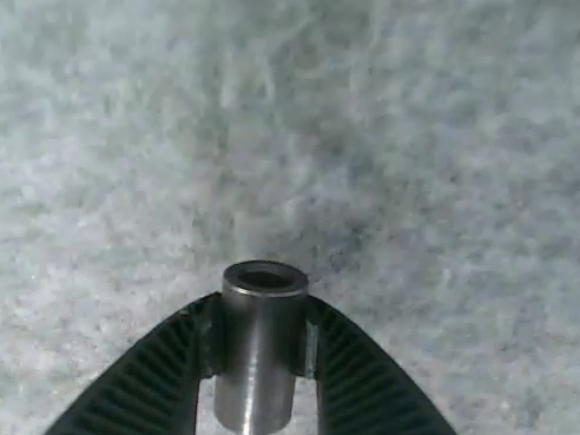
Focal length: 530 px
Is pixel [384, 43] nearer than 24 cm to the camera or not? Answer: yes
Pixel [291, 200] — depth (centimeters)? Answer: 13
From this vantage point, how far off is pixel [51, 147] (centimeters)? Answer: 12
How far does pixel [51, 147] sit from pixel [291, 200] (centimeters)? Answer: 6
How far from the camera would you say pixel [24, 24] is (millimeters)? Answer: 112
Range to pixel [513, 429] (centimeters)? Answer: 16
